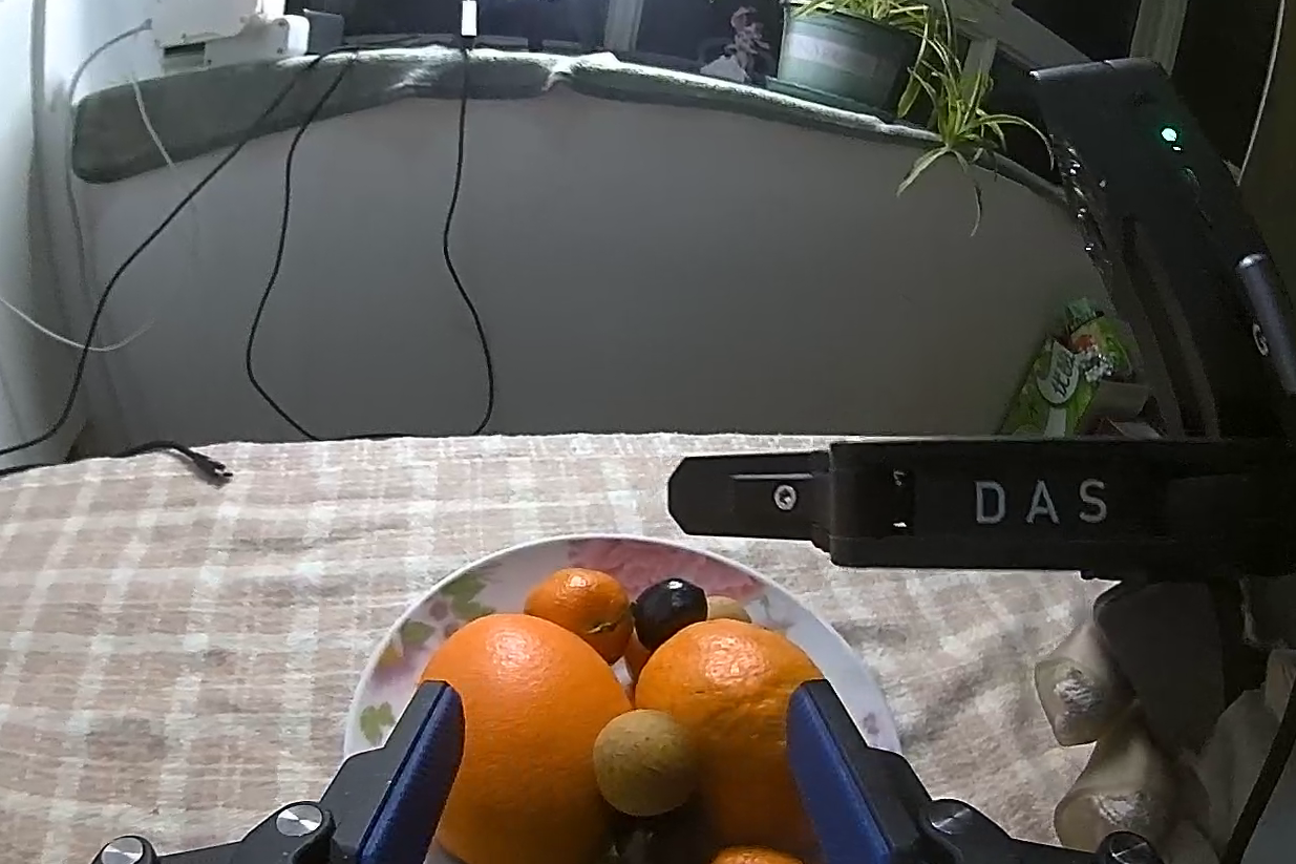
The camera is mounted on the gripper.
The real width of the small brown fruit at (640, 757) is roughly 24 mm.
Looking through the camera, the potted plant at (850, 46) is about 485 mm away.
The distance from the camera to the small brown fruit at (640, 757) comes out to 136 mm.
